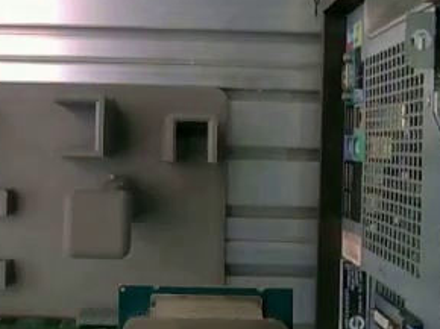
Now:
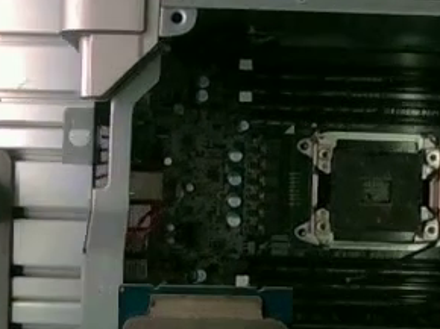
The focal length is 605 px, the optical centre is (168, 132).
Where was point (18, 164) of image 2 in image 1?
[234, 103]
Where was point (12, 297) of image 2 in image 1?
[228, 238]
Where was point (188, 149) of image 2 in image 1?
hidden
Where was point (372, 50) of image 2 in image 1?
out of view
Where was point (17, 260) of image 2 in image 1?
[232, 200]
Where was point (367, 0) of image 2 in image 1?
out of view
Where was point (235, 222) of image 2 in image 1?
out of view
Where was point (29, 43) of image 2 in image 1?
out of view
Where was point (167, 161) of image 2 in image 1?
hidden
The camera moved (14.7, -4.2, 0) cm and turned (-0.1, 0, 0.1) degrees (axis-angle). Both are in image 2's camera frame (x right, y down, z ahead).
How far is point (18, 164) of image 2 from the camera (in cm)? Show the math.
Same point in image 1: (234, 103)
Lens distortion: small
With the camera's turn undone = (234, 103) rotated by (0.1, 0, -0.1) degrees = (234, 102)
Disparity in x = 234 - 18 = 216 px
Pixels from centre = 234 - 168 = 66 px
Depth = (focal length * move right - pixels from centre * move ahead) / disparity = (605 * 14.7 - 66 * 0) / 216 = (8893.5 - 0) / 216 = 8893.5 / 216 = 41.2 cm
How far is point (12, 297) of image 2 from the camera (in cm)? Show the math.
Same point in image 1: (228, 238)
Lens distortion: small
With the camera's turn undone = (228, 238) rotated by (0.1, 0, -0.1) degrees = (228, 237)
Disparity in x = 228 - 12 = 216 px
Pixels from centre = 228 - 168 = 60 px
Depth = (focal length * move right - pixels from centre * move ahead) / disparity = (605 * 14.7 - 60 * 0) / 216 = (8893.5 - 0) / 216 = 8893.5 / 216 = 41.2 cm
